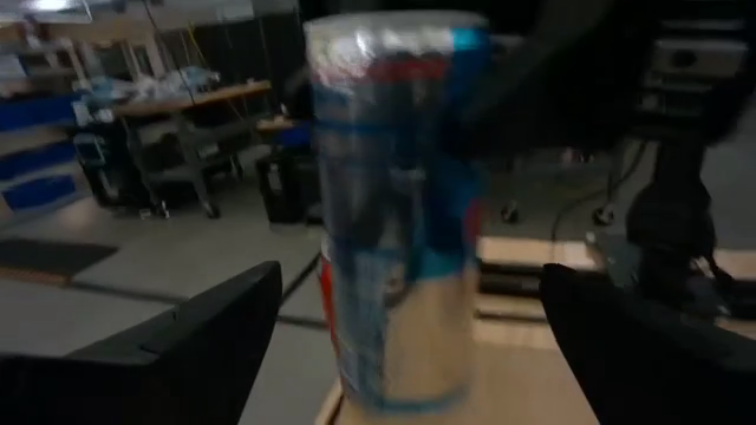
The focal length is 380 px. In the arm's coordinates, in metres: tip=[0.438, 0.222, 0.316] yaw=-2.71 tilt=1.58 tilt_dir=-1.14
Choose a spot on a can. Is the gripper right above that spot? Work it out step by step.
Can: pixel (396, 213)
Where the gripper would land: (416, 282)
Offset right in the image ≈ -0.003 m
Offset up in the image ≈ 0.001 m
Image right, in the arm's axes = (cos(yaw), sin(yaw)) = (cos(-2.71), sin(-2.71)) = (-0.908, -0.418)
Image up, in the arm's axes = (-sin(yaw), cos(yaw)) = (0.418, -0.908)
Move = offset right · image right + offset up · image up = -0.003 · (-0.908, -0.418) + 0.001 · (0.418, -0.908) = (0.003, 0.000) m
Target = tip + move = (0.438, 0.222) + (0.003, 0.000) = (0.441, 0.222) m
Distance to move = √(0.003² + 0.000²) = 0.003 m
Lined up (within 0.02 m)? 0.003 < 0.02, so yes
